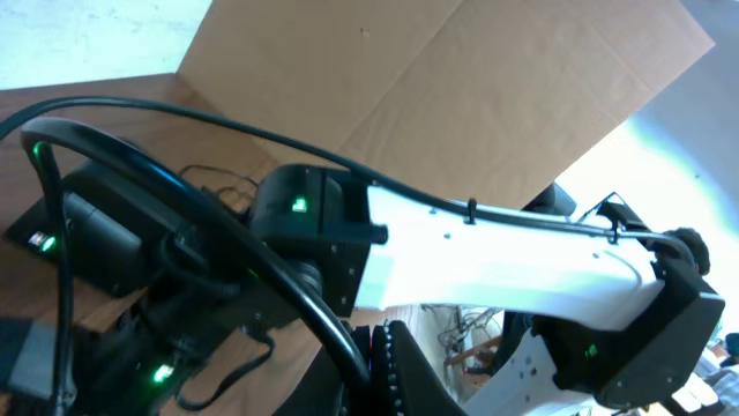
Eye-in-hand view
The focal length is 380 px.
> If I drew a straight line from the spot at (344,338) to the spot at (672,299), how long would it be? Report lengths in meters. Return JSON.
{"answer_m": 0.229}
> Depth check: is the spot at (457,193) in front of the spot at (672,299) from the camera's point of view? Return JSON.
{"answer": false}
> I want to know how far the spot at (224,72) is from the camera. Report lengths in meters. Return JSON.
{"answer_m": 0.860}
